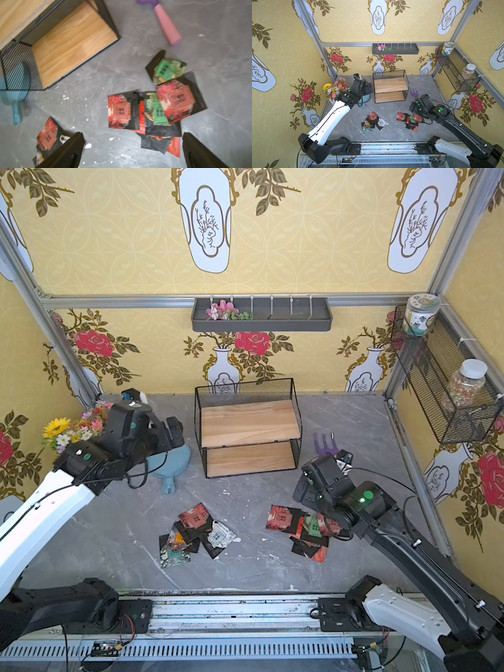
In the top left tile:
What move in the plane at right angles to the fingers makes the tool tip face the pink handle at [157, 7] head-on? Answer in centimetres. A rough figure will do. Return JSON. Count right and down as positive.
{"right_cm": 6, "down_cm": -11}
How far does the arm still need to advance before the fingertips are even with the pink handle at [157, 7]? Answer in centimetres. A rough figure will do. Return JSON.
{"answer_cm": 24}
